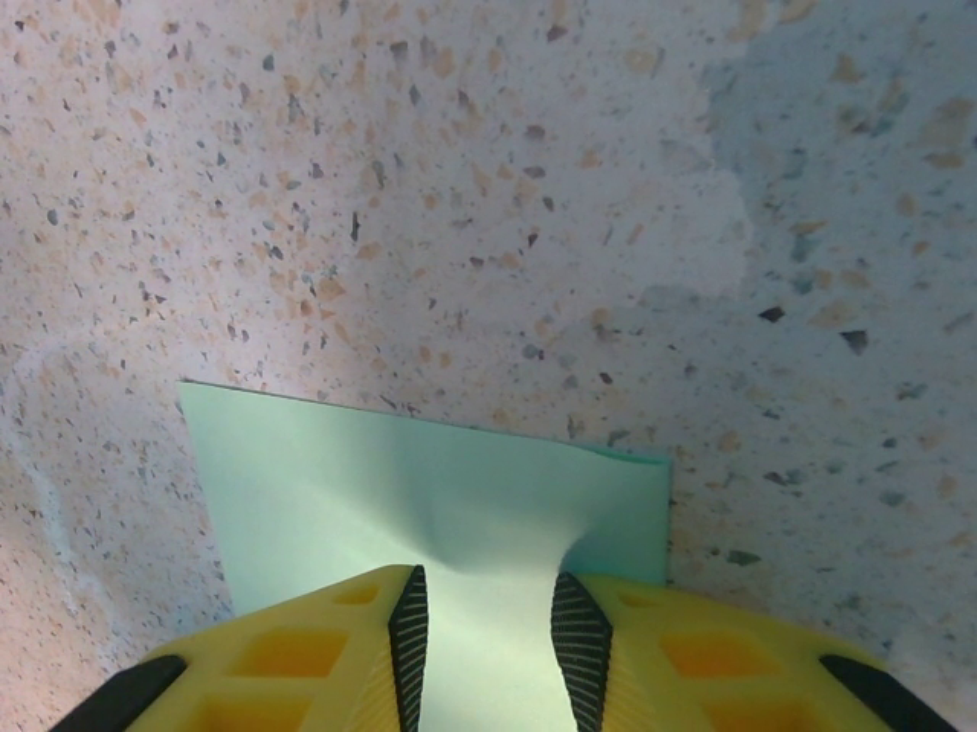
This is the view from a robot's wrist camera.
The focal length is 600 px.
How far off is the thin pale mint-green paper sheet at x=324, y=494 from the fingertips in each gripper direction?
3.2cm to the left, 0.4cm up, 1.9cm forward
